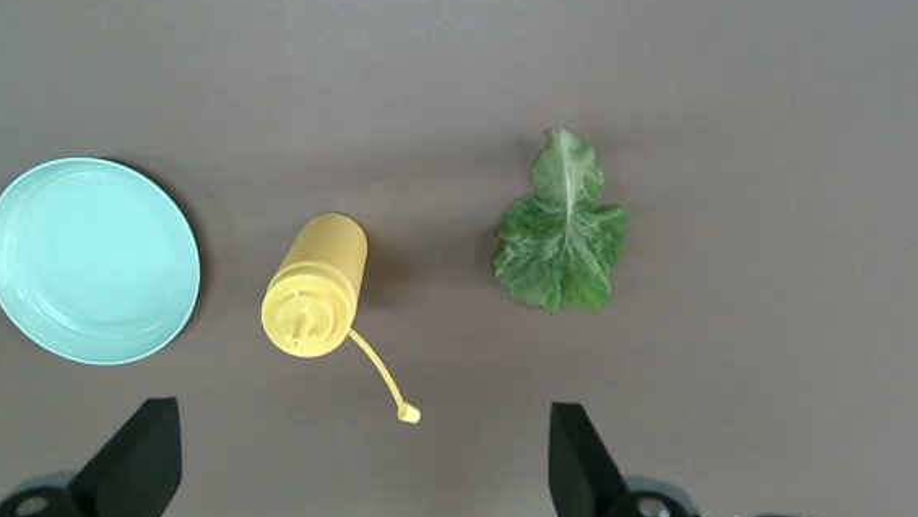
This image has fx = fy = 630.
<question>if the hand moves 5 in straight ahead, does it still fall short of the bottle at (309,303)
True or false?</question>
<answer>True.</answer>
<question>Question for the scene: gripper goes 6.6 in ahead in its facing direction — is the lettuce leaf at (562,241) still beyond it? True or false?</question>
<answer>True.</answer>
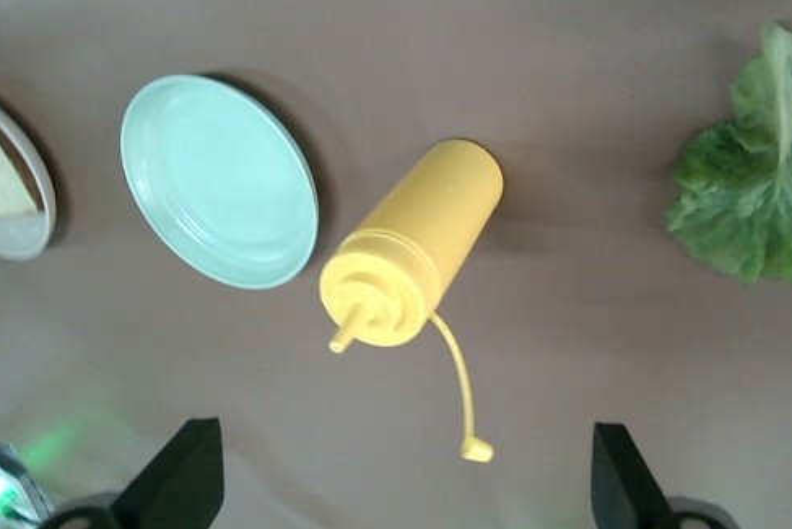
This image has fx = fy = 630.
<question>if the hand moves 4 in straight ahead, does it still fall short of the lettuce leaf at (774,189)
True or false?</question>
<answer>True.</answer>
